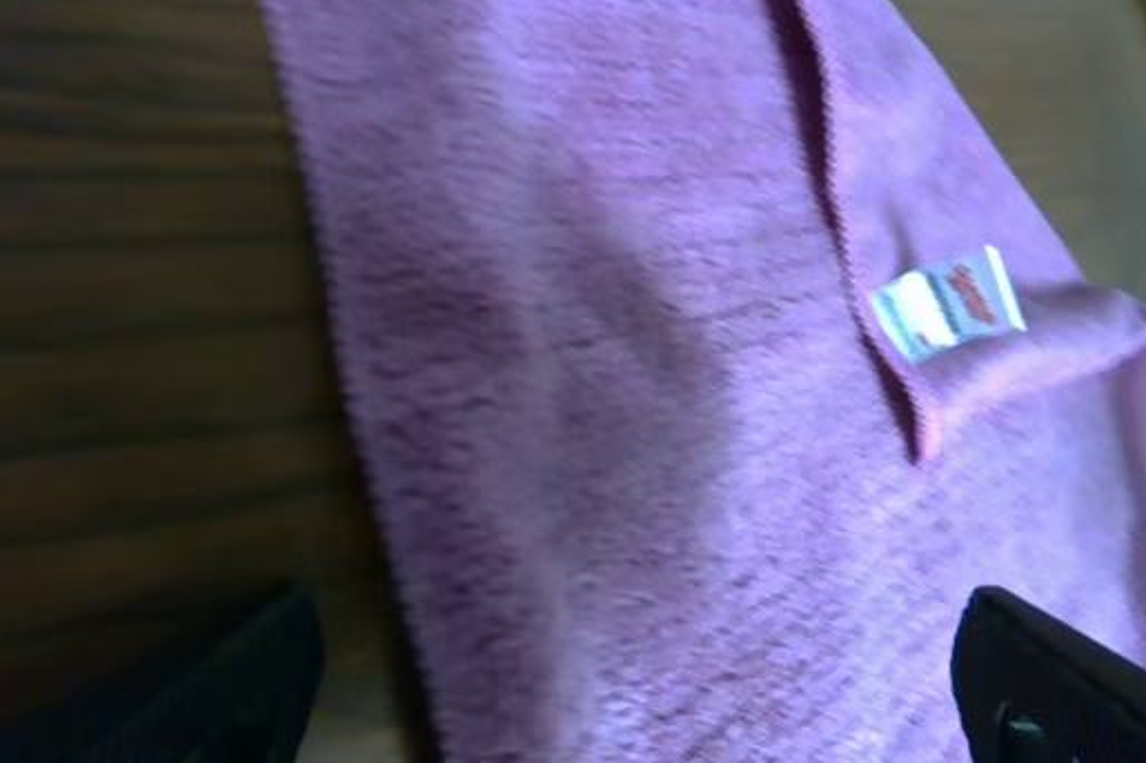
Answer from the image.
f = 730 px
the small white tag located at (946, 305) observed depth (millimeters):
186
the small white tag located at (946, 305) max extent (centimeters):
3
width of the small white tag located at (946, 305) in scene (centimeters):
2
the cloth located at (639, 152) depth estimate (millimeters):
146
